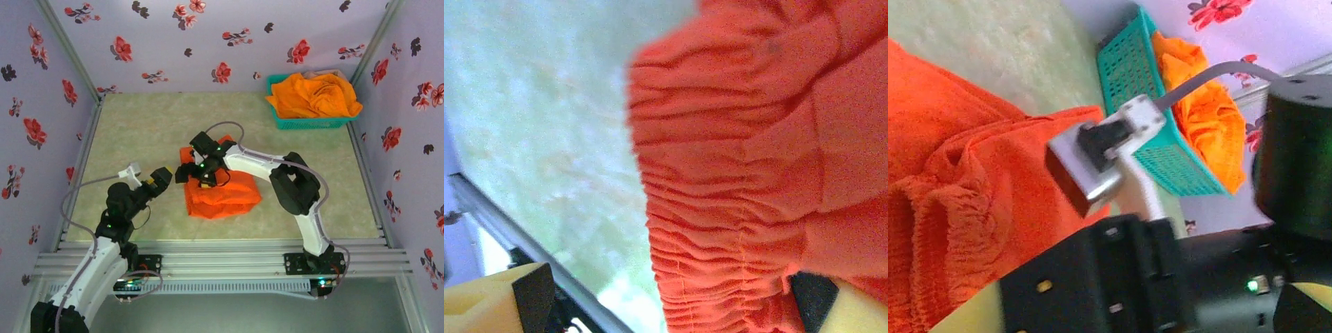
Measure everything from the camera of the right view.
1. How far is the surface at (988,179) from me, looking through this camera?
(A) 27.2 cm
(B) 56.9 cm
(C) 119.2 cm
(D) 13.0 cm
A
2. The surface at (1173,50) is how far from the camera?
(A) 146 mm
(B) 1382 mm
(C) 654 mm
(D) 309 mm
C
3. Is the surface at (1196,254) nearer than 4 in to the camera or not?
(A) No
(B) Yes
A
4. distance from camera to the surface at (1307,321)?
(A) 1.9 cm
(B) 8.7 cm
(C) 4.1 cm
B
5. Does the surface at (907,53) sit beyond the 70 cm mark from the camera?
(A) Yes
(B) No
B
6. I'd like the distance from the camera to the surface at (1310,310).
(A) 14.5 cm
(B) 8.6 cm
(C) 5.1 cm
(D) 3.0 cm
B
